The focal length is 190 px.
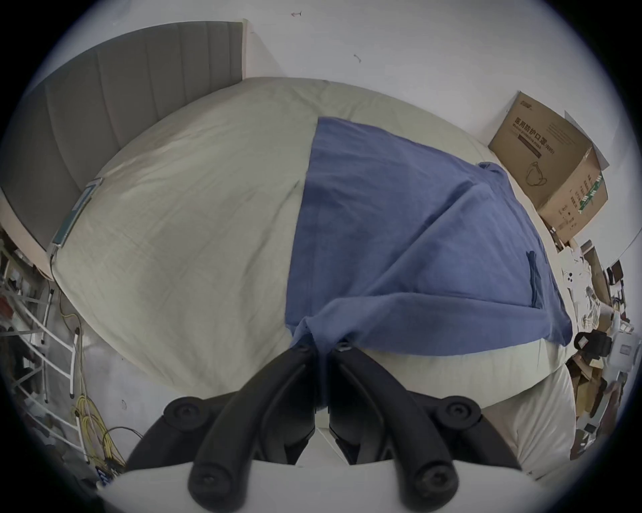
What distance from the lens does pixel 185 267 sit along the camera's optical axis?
0.140 m

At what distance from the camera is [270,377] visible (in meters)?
0.065

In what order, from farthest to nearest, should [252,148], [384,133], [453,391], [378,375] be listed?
[384,133], [252,148], [453,391], [378,375]

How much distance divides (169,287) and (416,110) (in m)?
1.016

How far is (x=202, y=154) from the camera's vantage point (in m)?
0.229

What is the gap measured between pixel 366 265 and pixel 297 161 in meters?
0.171

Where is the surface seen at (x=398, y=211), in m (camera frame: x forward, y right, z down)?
(0.216, 0.094, -0.056)

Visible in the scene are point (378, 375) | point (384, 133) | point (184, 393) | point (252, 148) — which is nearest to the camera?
point (378, 375)

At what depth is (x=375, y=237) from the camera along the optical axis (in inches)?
7.45

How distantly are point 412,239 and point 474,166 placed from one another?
1.328ft

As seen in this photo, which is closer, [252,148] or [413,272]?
[413,272]

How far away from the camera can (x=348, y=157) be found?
0.261 metres

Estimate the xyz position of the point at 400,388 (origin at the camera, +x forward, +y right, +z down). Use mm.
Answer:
(56, 29, 49)

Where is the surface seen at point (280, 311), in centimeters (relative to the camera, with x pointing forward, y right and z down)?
(13.9, -3.1, 4.1)

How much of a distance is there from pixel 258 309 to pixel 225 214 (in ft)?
0.341

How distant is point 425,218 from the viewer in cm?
21.9

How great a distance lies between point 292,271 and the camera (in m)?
0.156

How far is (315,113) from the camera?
356 mm

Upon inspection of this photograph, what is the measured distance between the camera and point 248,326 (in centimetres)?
12.8

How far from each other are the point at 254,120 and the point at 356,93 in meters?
0.538

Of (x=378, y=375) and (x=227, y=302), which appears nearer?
(x=378, y=375)

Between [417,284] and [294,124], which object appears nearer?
[417,284]

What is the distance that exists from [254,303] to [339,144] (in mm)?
277
